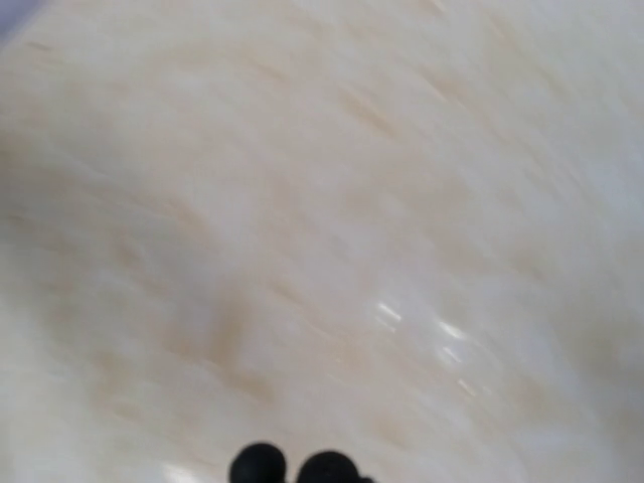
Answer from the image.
Looking at this photo, would you say the spot at (372, 85) is nearer to the camera than the spot at (251, 51)?
Yes
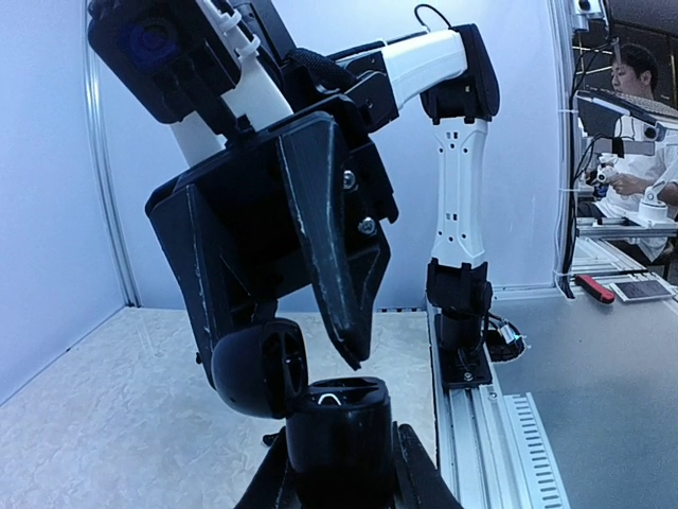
Looking at this photo, would you say the spot at (77, 200) is nearer to the camera than the spot at (541, 95)?
No
